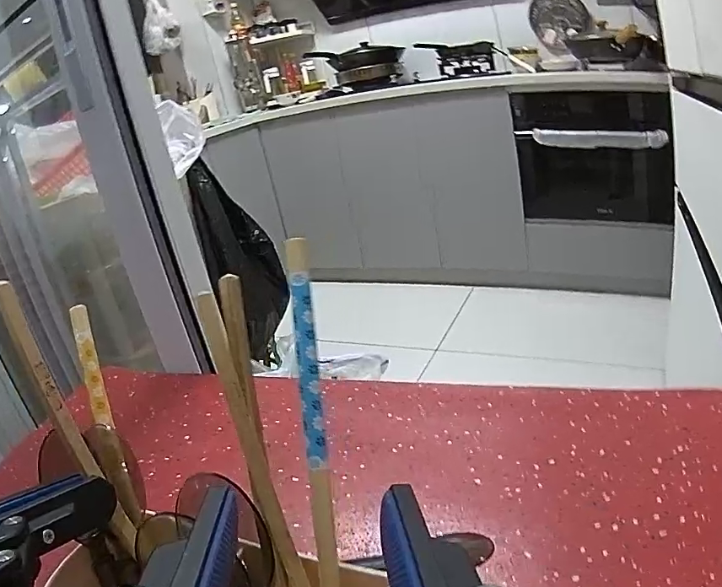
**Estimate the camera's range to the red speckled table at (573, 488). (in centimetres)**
32.8 cm

